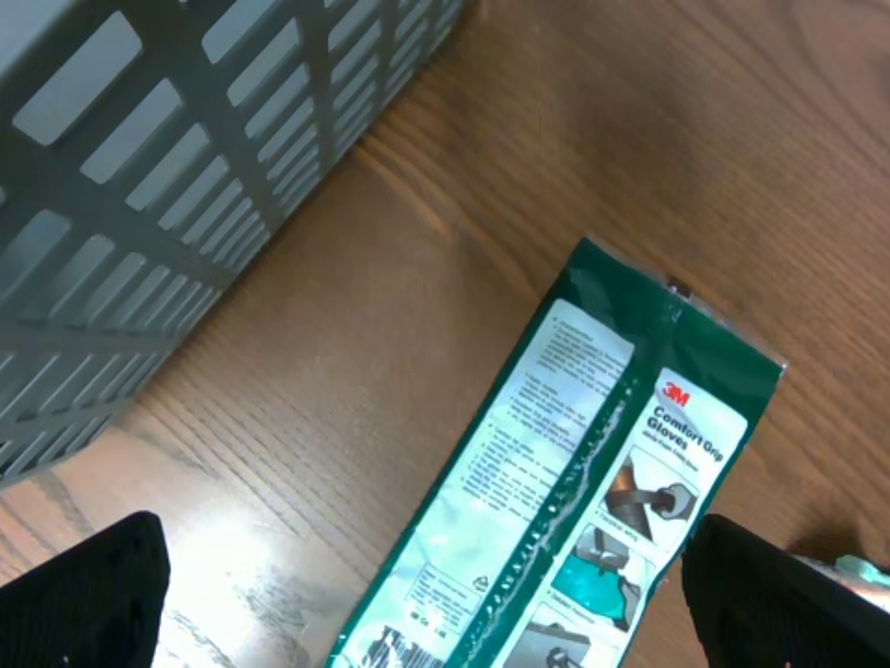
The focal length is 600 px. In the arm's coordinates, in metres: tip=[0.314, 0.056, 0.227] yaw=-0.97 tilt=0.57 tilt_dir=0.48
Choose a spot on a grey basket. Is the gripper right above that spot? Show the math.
Grey basket: at (39, 242)
Spot straight below the gripper: (384, 445)
Offset right in the picture ≈ -0.077 m
Offset up in the picture ≈ 0.055 m
Picture right, in the arm's axes = (cos(yaw), sin(yaw)) = (cos(-0.97), sin(-0.97)) = (0.565, -0.825)
Picture up, in the arm's axes = (-sin(yaw), cos(yaw)) = (0.825, 0.565)
Move = offset right · picture right + offset up · picture up = -0.077 · (0.565, -0.825) + 0.055 · (0.825, 0.565) = (0.002, 0.095) m
New position = tip + move = (0.314, 0.056) + (0.002, 0.095) = (0.316, 0.151) m
Length of the move = √(0.002² + 0.095²) = 0.095 m
Lined up (within 0.02 m)? 0.095 ≥ 0.02, so no
